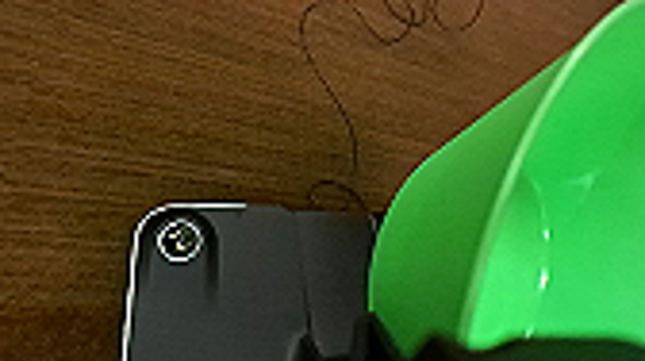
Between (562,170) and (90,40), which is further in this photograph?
(90,40)

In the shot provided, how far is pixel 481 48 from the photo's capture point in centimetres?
132.5

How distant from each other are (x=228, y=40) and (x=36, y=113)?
1.378 ft

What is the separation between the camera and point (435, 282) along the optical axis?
109 mm

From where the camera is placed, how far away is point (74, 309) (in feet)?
1.877

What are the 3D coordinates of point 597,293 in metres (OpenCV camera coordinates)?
(0.137, 0.057, 0.173)

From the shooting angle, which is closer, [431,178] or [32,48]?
[431,178]

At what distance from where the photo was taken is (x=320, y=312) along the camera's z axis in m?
0.514

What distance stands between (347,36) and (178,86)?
1.626ft

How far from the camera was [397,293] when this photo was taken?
0.129m

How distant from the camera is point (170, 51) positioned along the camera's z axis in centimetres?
84.3

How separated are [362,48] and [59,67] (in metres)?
0.755

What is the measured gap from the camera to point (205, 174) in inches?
32.49

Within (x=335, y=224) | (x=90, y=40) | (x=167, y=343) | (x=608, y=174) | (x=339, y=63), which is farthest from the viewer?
(x=339, y=63)

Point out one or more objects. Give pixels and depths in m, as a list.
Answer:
- wide green bowl (539, 213): 0.181 m

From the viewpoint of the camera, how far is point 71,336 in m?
0.547

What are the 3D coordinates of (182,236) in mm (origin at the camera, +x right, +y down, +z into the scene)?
(-191, 76, 476)

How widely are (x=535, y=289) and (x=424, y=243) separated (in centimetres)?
10.2
